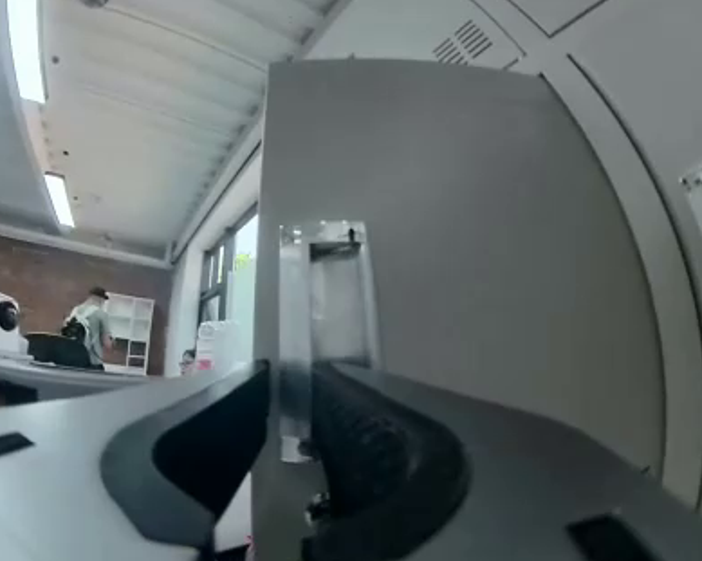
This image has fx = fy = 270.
Depth to the point at (x=323, y=289), please. In meters, please. Digits only.

0.13

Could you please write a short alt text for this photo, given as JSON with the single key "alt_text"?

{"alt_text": "Wide-angle view from a gripper facing a grey panel with a clear handle, in a bright room with a brick wall"}

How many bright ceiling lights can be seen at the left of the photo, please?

Two

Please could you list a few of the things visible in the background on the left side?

Person in a cap, white shelves, brick wall, window, ceiling lights

Please verify whether the lens is less than 0.6 metres from the surface at (x=228, y=332).

No.

